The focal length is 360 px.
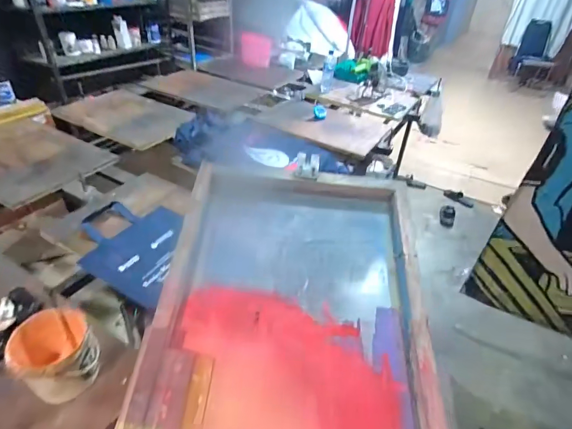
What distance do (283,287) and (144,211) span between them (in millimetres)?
686

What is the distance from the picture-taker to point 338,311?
0.635 m

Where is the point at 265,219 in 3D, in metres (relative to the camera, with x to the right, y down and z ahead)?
(-0.043, 0.010, 0.751)

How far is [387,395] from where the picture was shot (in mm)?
557

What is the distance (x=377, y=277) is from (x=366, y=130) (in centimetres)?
127.9

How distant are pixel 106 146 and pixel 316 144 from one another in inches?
37.25

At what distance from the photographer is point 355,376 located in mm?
576

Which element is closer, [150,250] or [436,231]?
[150,250]

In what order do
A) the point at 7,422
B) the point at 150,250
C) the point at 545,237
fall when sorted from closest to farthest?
the point at 7,422 < the point at 150,250 < the point at 545,237

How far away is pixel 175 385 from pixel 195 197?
1.223ft

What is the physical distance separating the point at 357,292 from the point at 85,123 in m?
1.777

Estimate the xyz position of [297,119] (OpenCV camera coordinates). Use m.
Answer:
(0.061, -0.490, 1.853)

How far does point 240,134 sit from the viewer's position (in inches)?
57.17

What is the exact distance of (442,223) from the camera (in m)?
2.643

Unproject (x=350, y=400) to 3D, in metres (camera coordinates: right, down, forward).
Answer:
(0.100, 0.291, 0.555)

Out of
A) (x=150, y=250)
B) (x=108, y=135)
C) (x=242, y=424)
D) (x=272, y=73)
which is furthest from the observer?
(x=272, y=73)

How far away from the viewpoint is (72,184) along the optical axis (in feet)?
4.155

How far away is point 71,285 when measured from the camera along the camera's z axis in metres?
0.992

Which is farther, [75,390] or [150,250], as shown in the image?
[150,250]

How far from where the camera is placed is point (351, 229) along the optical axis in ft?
2.471

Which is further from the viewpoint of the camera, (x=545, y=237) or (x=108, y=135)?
(x=108, y=135)

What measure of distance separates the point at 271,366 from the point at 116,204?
802mm

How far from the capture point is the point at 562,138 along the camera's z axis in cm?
128.7
